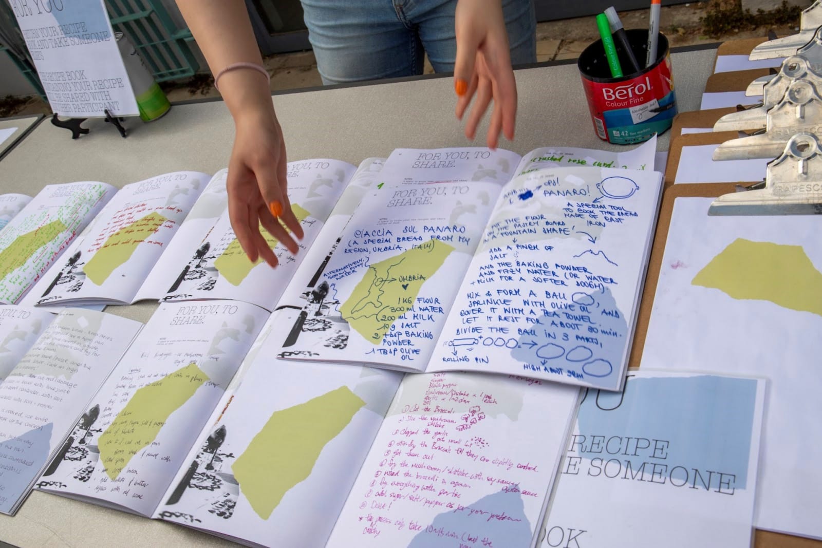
In the real scene, the open recipe booklet at x=484, y=270 and the marker pen pot at x=629, y=91 are separated by 7.8 inches, point to point.
As far as I can tell, point x=63, y=100 is 45.5 inches from the camera.
Taking point x=578, y=367 as the reference, the marker pen pot at x=629, y=91 is farther away by 4.7 inches.
In the depth comparison of the booklet page at x=403, y=259 and point x=809, y=81, the closer one is point x=809, y=81.
distance from the booklet page at x=403, y=259 to point x=809, y=81 is roughly 13.6 inches
Measured point to point, point x=311, y=467 and point x=578, y=367 are 8.2 inches apart.
